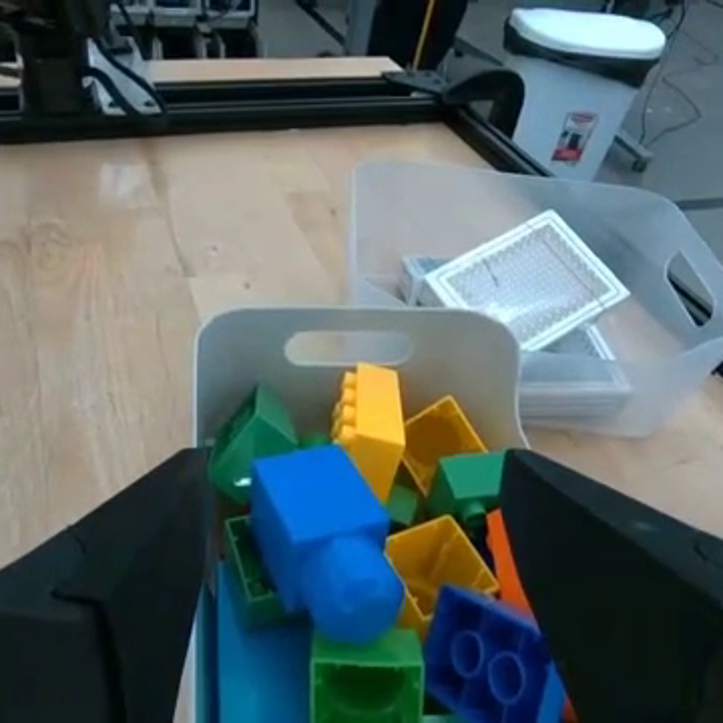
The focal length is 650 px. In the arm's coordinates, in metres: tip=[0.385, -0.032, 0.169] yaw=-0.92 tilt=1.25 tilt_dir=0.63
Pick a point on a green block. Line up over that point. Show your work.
Green block: at (366, 675)
Where the gripper would land: below the picture
Gap right in the picture ≈ 0.013 m
Gap up in the picture ≈ 0.009 m
Picture right, in the arm's axes = (cos(yaw), sin(yaw)) = (cos(-0.92), sin(-0.92)) = (0.606, -0.796)
Picture up, in the arm's axes = (-sin(yaw), cos(yaw)) = (0.796, 0.606)
Move = gap right · picture right + gap up · picture up = 0.013 · (0.606, -0.796) + 0.009 · (0.796, 0.606) = (0.015, -0.005) m
Goal = tip + move = (0.385, -0.032) + (0.015, -0.005) = (0.400, -0.037) m
Length of the move = √(0.015² + (-0.005)²) = 0.016 m
Already lined up (within 0.02 m)? 0.016 < 0.02, so yes
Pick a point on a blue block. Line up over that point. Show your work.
Blue block: at (318, 513)
Where the gripper would land: below the picture
Gap right in the picture ≈ 0.000 m
Gap up in the picture ≈ 0.045 m
Picture right, in the arm's axes = (cos(yaw), sin(yaw)) = (cos(-0.92), sin(-0.92)) = (0.606, -0.796)
Picture up, in the arm's axes = (-sin(yaw), cos(yaw)) = (0.796, 0.606)
Move = gap right · picture right + gap up · picture up = 0.000 · (0.606, -0.796) + 0.045 · (0.796, 0.606) = (0.036, 0.027) m
Goal = tip + move = (0.385, -0.032) + (0.036, 0.027) = (0.421, -0.005) m
Length of the move = √(0.036² + 0.027²) = 0.045 m
Already lined up (within 0.02 m)? 0.045 ≥ 0.02, so no
